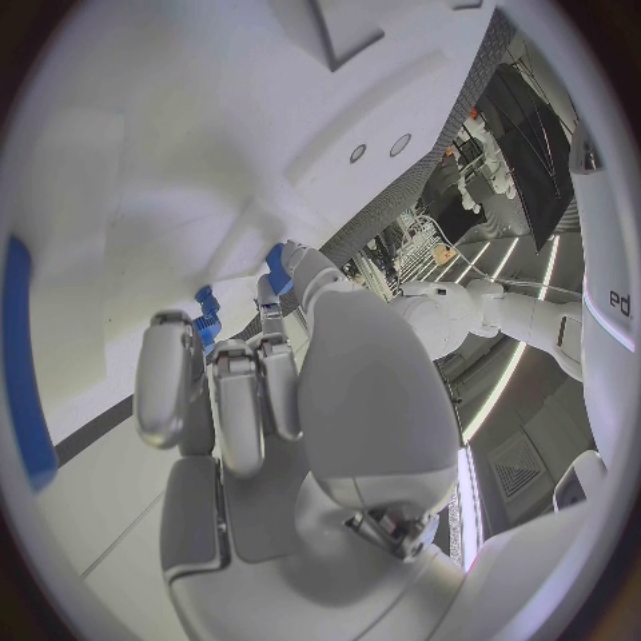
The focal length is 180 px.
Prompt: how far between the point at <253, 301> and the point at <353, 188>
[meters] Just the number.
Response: 0.172

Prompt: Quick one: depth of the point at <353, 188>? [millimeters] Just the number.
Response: 140

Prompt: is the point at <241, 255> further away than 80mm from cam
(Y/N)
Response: Y.

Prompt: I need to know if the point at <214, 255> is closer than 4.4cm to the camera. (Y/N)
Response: N.

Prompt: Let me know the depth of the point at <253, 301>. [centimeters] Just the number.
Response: 24.2

